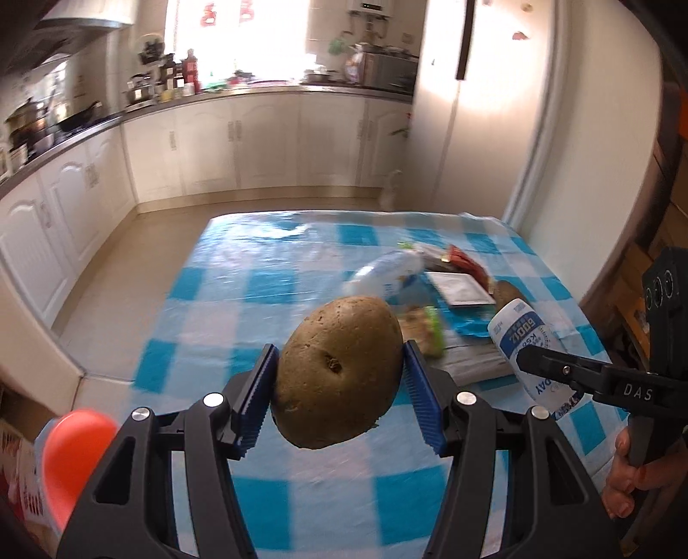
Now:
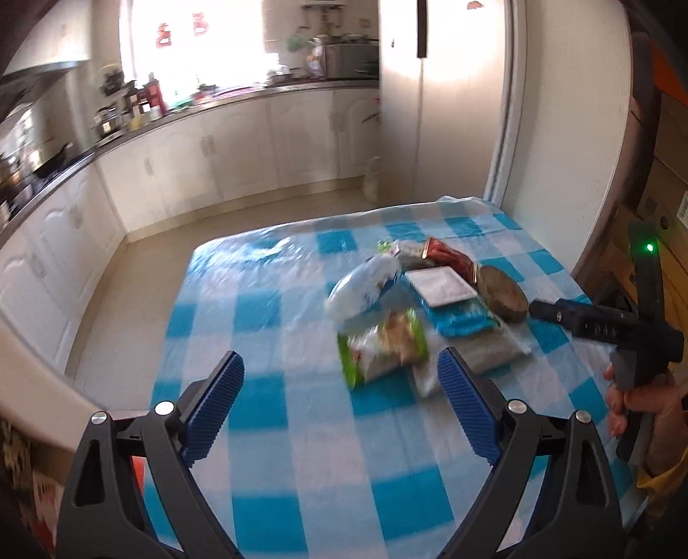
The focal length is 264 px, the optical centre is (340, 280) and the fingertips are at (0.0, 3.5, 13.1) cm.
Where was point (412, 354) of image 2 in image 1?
[429, 350]
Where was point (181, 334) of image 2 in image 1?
[185, 297]
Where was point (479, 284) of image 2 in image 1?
[495, 295]
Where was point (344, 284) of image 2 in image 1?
[367, 271]
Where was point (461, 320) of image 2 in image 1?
[477, 324]
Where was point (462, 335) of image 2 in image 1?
[478, 338]
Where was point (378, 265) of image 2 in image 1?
[403, 259]
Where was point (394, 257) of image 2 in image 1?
[418, 255]
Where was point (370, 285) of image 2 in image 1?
[393, 276]
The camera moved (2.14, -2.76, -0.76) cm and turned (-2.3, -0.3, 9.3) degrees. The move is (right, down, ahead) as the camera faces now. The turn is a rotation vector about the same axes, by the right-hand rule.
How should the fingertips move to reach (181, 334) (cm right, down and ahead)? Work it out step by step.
Same point in image 1: (185, 297)
Lens distortion: too large to triangulate
Depth ≈ 26.6 cm
Right of the camera ≈ -18.7 cm
Down from the camera ≈ 6.3 cm
From the fingertips = (right, down, depth) − fingertips = (-18.7, 6.3, 26.6) − (0.0, 3.5, 13.1) = (-18.7, 2.8, 13.5) cm
Between the fingers? no
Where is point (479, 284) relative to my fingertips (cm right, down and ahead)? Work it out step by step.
Same point in image 1: (495, 295)
Lens distortion: significant, but it mostly cancels in the depth
With the camera's turn undone = (495, 295) rotated by (2.3, 0.3, -9.3) degrees = (496, 259)
Shift in y = 259 − 284 = -25 px
Pixels from centre = 259 − 280 = -21 px
Depth = (focal length × move down − pixels from centre × move ahead) / shift = (264 × (-2.76) − (-21) × (-0.76)) / (-25) = (-728.64 − 15.96) / (-25) = -744.6 / (-25) = 29.8 cm
Right of the camera ≈ 17.4 cm
Down from the camera ≈ 0.4 cm
From the fingertips = (right, down, depth) − fingertips = (17.4, 0.4, 29.8) − (0.0, 3.5, 13.1) = (17.4, -3.1, 16.7) cm
Between the fingers? no
